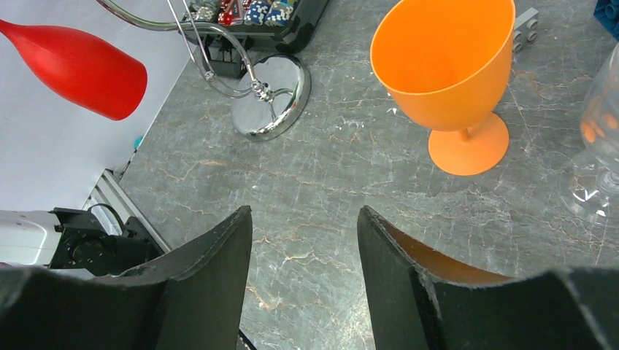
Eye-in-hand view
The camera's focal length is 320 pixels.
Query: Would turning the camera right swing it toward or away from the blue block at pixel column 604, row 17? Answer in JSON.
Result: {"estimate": "toward"}
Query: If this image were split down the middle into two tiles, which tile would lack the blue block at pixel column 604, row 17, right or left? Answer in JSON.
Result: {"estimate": "left"}
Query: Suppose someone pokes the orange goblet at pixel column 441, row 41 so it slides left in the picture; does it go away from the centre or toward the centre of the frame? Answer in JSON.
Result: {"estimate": "toward the centre"}
